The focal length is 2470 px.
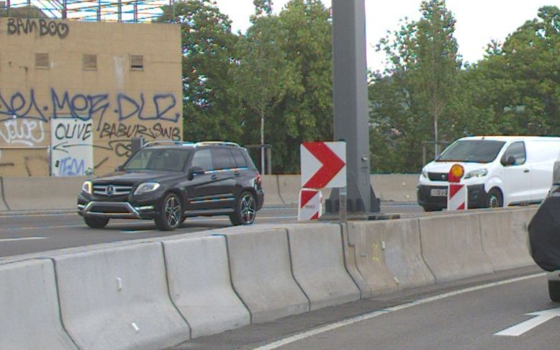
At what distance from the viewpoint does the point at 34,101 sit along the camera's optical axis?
2317 inches

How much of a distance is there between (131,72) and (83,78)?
1397 mm

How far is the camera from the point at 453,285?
2995 cm

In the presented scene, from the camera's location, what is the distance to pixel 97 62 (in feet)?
197

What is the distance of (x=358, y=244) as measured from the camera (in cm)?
2697

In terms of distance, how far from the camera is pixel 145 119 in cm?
6074

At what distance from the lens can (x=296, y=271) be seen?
972 inches

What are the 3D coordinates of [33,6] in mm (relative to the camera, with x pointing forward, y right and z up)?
(59135, -5839, 3980)

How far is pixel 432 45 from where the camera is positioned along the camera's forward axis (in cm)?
7218

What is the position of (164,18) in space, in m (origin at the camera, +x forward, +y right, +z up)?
(61.19, -2.84, 3.84)

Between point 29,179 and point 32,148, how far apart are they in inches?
211

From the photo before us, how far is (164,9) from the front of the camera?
63.0 meters

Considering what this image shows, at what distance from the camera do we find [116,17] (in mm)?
60388

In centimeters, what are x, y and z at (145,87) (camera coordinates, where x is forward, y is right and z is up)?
(6080, -329, 213)

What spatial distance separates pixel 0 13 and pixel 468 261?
29.0 m
